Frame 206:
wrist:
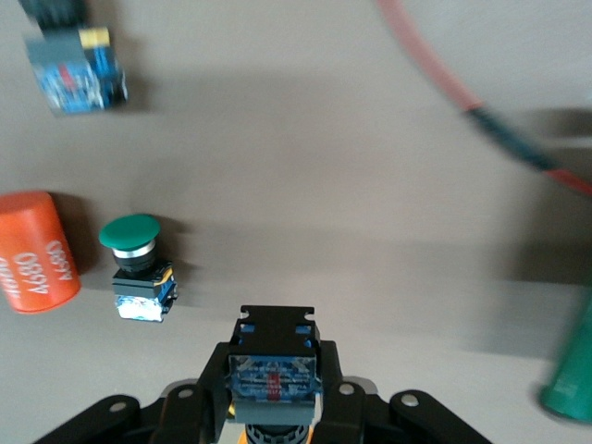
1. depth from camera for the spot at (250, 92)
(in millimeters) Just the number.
214
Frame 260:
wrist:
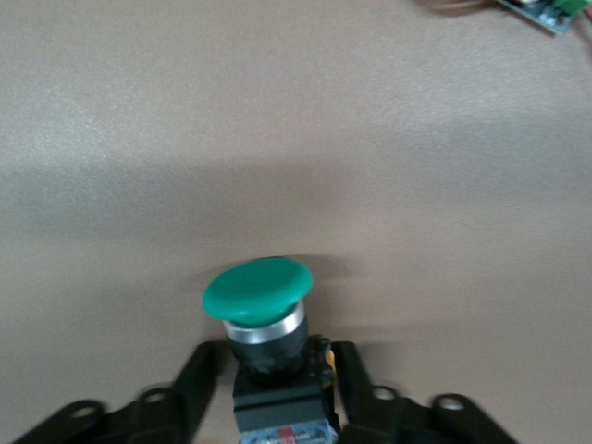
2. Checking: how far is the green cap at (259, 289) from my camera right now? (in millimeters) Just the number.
121
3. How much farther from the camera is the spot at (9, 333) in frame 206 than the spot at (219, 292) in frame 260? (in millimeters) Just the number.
219
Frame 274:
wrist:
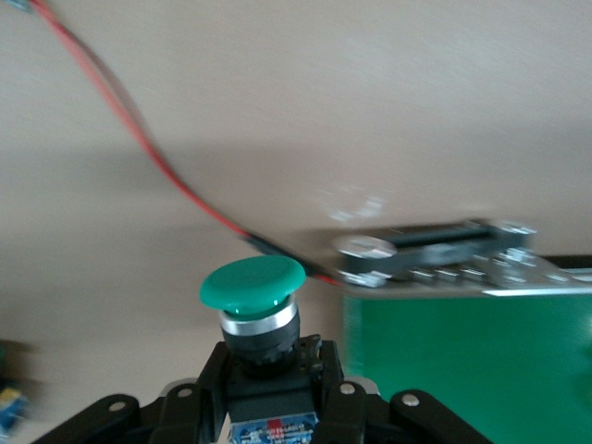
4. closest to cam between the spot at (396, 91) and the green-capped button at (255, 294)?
green-capped button at (255, 294)
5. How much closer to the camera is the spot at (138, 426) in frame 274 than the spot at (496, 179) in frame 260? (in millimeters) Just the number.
26
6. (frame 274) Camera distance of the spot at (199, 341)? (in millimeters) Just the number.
286
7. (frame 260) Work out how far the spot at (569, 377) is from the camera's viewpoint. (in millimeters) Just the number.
149
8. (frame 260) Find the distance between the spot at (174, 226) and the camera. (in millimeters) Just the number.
140
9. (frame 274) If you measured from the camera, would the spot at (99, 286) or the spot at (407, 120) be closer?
spot at (407, 120)
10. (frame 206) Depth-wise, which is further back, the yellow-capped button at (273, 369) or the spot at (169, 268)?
spot at (169, 268)
